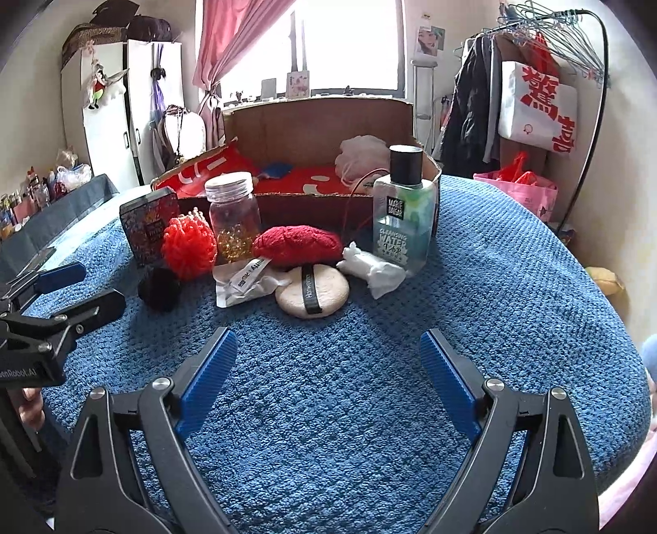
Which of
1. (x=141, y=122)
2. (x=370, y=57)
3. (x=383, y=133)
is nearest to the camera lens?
(x=383, y=133)

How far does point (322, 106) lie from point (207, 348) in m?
0.454

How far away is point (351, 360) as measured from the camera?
0.460ft

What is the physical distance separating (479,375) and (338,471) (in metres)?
0.075

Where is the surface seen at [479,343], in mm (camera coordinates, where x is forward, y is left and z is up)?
(140, -102, -54)

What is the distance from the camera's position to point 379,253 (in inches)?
8.58

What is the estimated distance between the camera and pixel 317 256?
20.3 centimetres

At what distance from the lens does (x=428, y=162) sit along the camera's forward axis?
0.251 meters

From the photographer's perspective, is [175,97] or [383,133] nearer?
[383,133]

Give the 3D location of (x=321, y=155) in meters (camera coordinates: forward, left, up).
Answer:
(0.463, 0.010, 0.206)

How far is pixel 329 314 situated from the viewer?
0.171m

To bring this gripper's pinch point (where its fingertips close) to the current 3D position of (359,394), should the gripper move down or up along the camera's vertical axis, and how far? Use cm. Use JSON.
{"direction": "down", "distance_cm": 3.4}

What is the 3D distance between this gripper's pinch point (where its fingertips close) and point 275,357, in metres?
0.040

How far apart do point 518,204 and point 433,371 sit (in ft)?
1.356

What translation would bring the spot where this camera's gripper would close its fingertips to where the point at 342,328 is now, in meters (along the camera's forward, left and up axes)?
(0.033, -0.009, -0.007)

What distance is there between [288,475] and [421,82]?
1.961 meters

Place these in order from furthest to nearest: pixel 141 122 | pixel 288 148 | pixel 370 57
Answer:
1. pixel 370 57
2. pixel 141 122
3. pixel 288 148

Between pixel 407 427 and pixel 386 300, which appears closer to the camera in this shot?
pixel 407 427

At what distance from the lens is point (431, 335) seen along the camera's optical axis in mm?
99

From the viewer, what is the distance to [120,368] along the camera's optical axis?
122 mm

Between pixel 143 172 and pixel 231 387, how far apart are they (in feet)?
6.376

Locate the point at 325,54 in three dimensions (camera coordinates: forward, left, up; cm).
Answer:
(146.1, 0.8, 159.6)

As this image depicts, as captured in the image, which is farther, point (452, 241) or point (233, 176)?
point (452, 241)

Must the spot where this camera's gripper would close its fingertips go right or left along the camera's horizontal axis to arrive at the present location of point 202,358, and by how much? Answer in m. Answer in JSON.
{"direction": "left", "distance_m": 0.048}

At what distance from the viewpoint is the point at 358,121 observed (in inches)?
16.19

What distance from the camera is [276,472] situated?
0.085 metres

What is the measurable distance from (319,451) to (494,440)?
8.3cm
